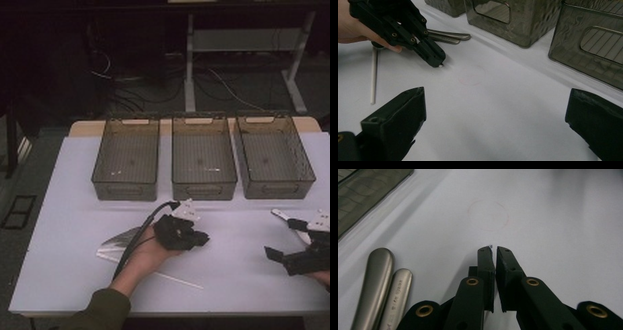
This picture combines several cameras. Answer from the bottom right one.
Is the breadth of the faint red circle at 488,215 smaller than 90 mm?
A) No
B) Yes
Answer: B
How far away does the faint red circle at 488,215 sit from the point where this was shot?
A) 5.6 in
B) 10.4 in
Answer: A
